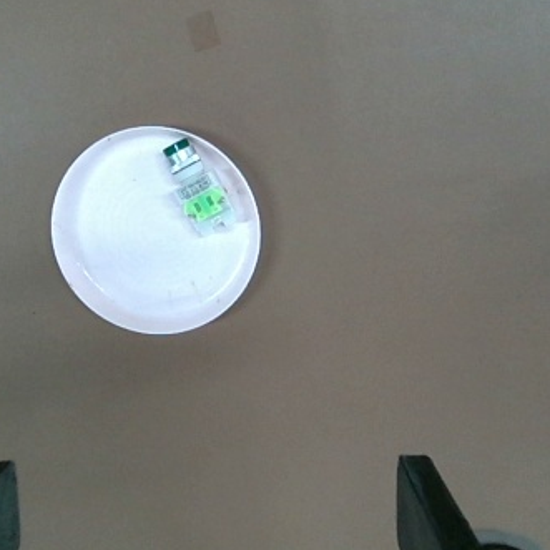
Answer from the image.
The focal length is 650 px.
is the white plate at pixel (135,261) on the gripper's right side no
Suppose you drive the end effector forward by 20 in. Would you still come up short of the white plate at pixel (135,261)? no
